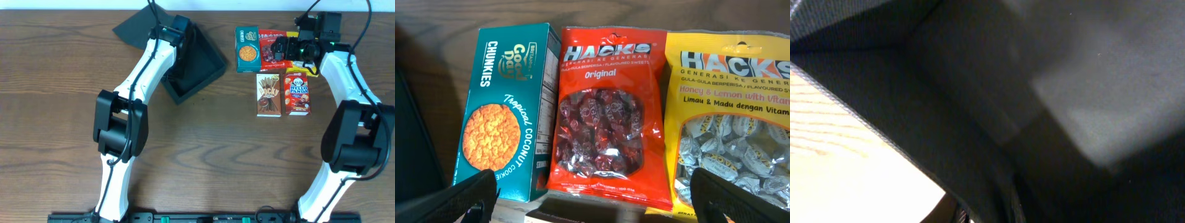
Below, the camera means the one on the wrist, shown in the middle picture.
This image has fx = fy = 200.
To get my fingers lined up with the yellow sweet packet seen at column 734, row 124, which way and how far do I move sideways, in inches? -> Right: 4.2 inches.
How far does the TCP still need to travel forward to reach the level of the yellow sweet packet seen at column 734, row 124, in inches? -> 2.3 inches.
